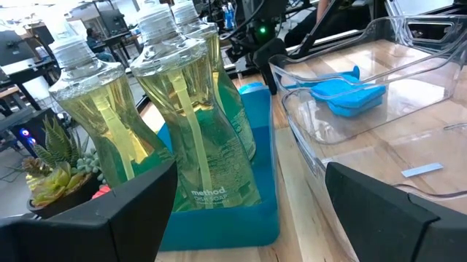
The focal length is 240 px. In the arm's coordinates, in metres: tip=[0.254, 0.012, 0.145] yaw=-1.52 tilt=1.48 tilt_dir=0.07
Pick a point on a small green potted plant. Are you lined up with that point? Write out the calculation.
Small green potted plant: at (63, 171)
Spot straight below the gripper: below the image
Offset right in the image: about -0.282 m
Offset up in the image: about 0.188 m
Image right, in the arm's axes = (cos(yaw), sin(yaw)) = (cos(-1.52), sin(-1.52)) = (0.051, -0.999)
Image up, in the arm's axes = (-sin(yaw), cos(yaw)) = (0.999, 0.051)
Move = offset right * image right + offset up * image up = -0.282 * (0.051, -0.999) + 0.188 * (0.999, 0.051) = (0.173, 0.291) m
Goal = tip + move = (0.254, 0.012) + (0.173, 0.291) = (0.427, 0.303) m
Length of the move = sqrt(0.173^2 + 0.291^2) = 0.339 m
Lined up (within 0.02 m)? 0.339 >= 0.02, so no
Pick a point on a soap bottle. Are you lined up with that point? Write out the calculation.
Soap bottle: at (171, 68)
Spot straight below the gripper: below the image
Offset right in the image: about -0.043 m
Offset up in the image: about 0.079 m
Image right, in the arm's axes = (cos(yaw), sin(yaw)) = (cos(-1.52), sin(-1.52)) = (0.051, -0.999)
Image up, in the arm's axes = (-sin(yaw), cos(yaw)) = (0.999, 0.051)
Move = offset right * image right + offset up * image up = -0.043 * (0.051, -0.999) + 0.079 * (0.999, 0.051) = (0.077, 0.047) m
Goal = tip + move = (0.254, 0.012) + (0.077, 0.047) = (0.331, 0.059) m
Length of the move = sqrt(0.077^2 + 0.047^2) = 0.090 m
Lined up (within 0.02 m)? 0.090 >= 0.02, so no
